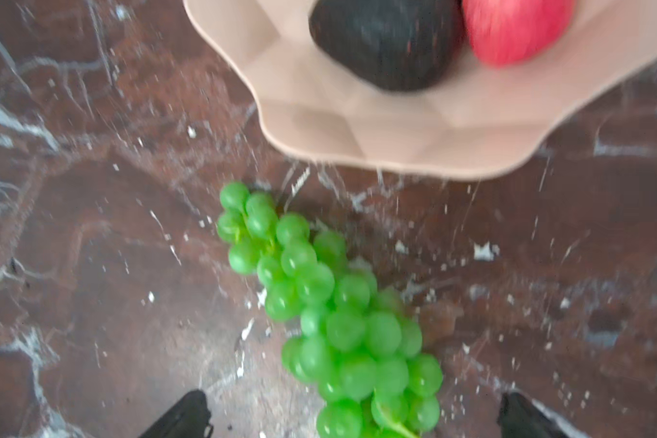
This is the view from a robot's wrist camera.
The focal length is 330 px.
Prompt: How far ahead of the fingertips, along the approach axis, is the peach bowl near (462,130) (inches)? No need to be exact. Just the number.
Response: 5

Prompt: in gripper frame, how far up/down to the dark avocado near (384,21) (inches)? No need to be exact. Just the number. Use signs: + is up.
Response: 4

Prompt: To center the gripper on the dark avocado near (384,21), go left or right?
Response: right

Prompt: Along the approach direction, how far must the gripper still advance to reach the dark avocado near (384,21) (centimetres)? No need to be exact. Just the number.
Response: 13

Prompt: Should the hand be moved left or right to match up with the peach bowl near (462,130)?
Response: right

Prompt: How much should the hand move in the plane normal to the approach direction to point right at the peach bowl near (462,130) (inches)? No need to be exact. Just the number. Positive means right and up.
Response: (2, 2)

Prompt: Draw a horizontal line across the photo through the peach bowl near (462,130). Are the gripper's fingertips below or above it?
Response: below

